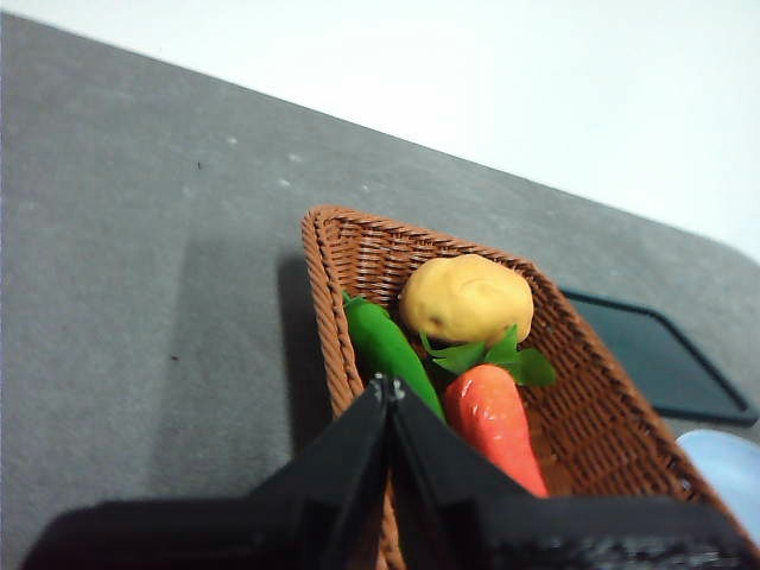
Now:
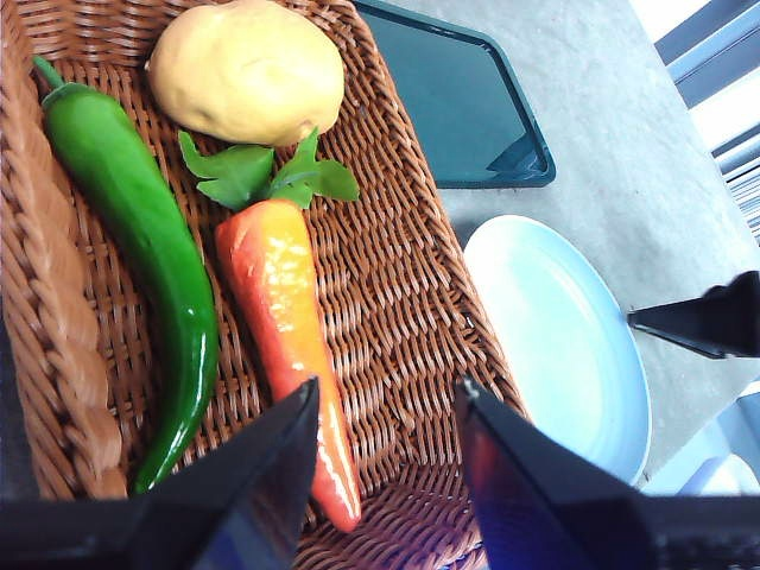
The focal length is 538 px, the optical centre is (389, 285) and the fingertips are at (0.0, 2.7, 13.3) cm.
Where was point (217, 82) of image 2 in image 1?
[446, 295]
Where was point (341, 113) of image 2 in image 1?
[532, 333]
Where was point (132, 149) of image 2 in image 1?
[394, 328]
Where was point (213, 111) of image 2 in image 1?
[442, 316]
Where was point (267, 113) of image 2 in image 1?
[479, 316]
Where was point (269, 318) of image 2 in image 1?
[491, 447]
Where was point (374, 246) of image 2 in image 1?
[576, 428]
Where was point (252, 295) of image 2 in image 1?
[476, 430]
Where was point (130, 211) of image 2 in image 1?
[391, 363]
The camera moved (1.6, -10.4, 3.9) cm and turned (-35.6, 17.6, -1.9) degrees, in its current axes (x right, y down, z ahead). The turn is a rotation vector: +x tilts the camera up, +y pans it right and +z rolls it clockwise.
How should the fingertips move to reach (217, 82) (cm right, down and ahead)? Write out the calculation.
Same point in image 1: (446, 295)
Lens distortion: small
With the camera's turn undone = (446, 295) rotated by (35.6, -17.6, 1.9) degrees = (273, -92)
Disparity in y = -92 - 82 = -174 px
Pixels from centre = -92 - 285 = -377 px
Depth = (focal length * move down - pixels from centre * move ahead) / disparity = (538 * (-10.4) - (-377) * 3.9) / (-174) = (-5595.2 - (-1470.3)) / (-174) = -4124.9 / (-174) = 23.7 cm
Right of the camera = (x - centre x) * depth / focal length = (217 - 389) * 23.7 / 538 = -7.6 cm
Down from the camera = (y - centre y) * depth / focal length = (82 - 285) * 23.7 / 538 = -8.9 cm
Offset = (right, down, depth) - fingertips = (-7.6, -8.9, 23.7) - (0.0, 2.7, 13.3) = (-7.6, -11.6, 10.4) cm
Between the fingers? no
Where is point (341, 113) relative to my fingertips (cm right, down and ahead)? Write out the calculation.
Same point in image 1: (532, 333)
Lens distortion: small
With the camera's turn undone = (532, 333) rotated by (35.6, -17.6, 1.9) degrees = (371, -27)
Disparity in y = -27 - 113 = -140 px
Pixels from centre = -27 - 285 = -312 px
Depth = (focal length * move down - pixels from centre * move ahead) / disparity = (538 * (-10.4) - (-312) * 3.9) / (-140) = (-5595.2 - (-1216.8)) / (-140) = -4378.4 / (-140) = 31.3 cm
Right of the camera = (x - centre x) * depth / focal length = (341 - 389) * 31.3 / 538 = -2.8 cm
Down from the camera = (y - centre y) * depth / focal length = (113 - 285) * 31.3 / 538 = -10.0 cm
Offset = (right, down, depth) - fingertips = (-2.8, -10.0, 31.3) - (0.0, 2.7, 13.3) = (-2.8, -12.7, 18.0) cm
Between the fingers? no
